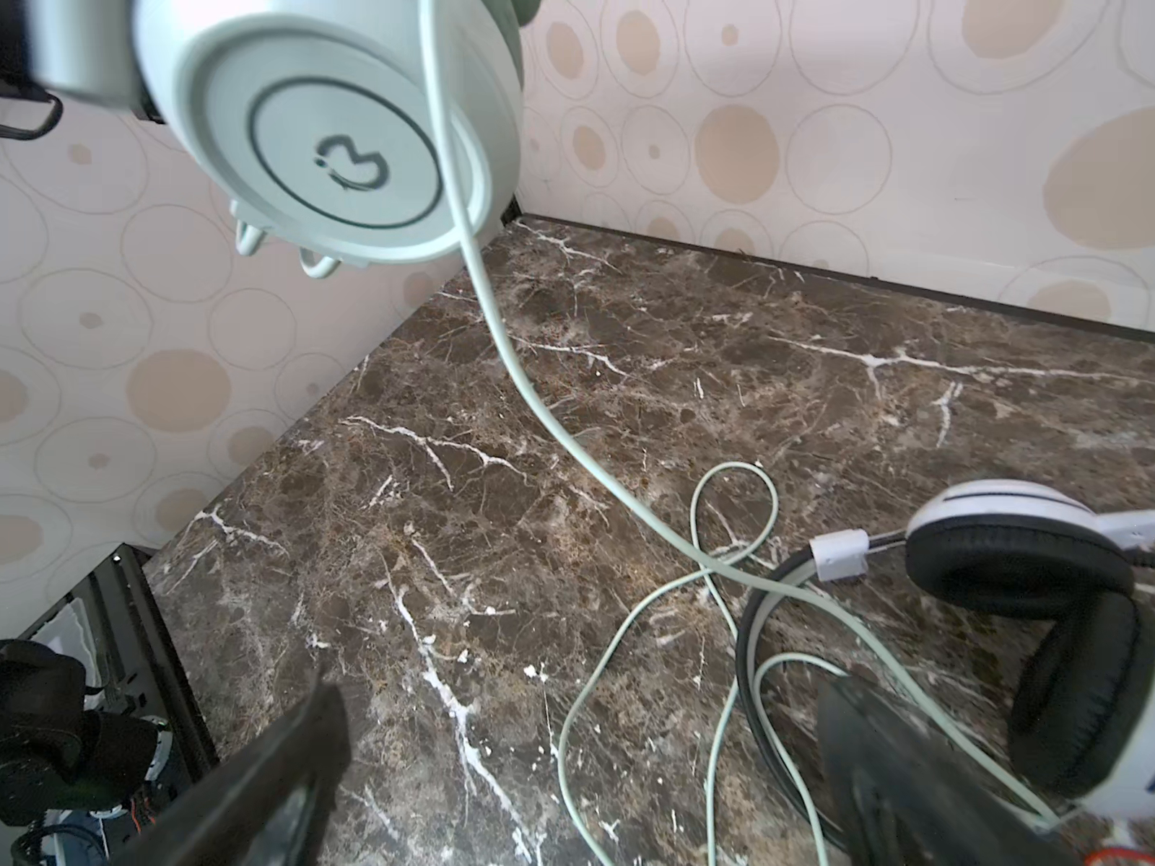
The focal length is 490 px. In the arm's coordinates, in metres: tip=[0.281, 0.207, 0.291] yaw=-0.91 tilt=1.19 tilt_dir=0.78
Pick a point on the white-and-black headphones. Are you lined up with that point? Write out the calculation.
White-and-black headphones: pixel (1123, 719)
Spot straight below the gripper: (709, 817)
Error right in the picture ≈ 0.186 m
Error up in the picture ≈ 0.020 m
Picture right, in the arm's axes = (cos(yaw), sin(yaw)) = (cos(-0.91), sin(-0.91)) = (0.614, -0.790)
Picture up, in the arm's axes = (-sin(yaw), cos(yaw)) = (0.790, 0.614)
Move = error right × picture right + error up × picture up = 0.186 × (0.614, -0.790) + 0.020 × (0.790, 0.614) = (0.130, -0.135) m
Goal = tip + move = (0.281, 0.207) + (0.130, -0.135) = (0.411, 0.072) m
Length of the move = √(0.130² + (-0.135)²) = 0.187 m
Lined up (within 0.02 m)? 0.187 ≥ 0.02, so no
